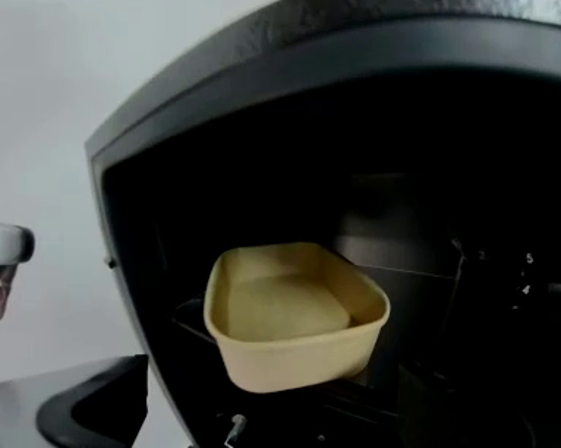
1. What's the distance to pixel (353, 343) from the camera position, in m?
0.101
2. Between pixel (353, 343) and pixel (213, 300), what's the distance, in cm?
9.3
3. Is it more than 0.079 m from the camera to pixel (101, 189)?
yes
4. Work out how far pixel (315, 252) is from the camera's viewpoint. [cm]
23.9
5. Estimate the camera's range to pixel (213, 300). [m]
0.138
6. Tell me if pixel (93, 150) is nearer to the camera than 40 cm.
yes
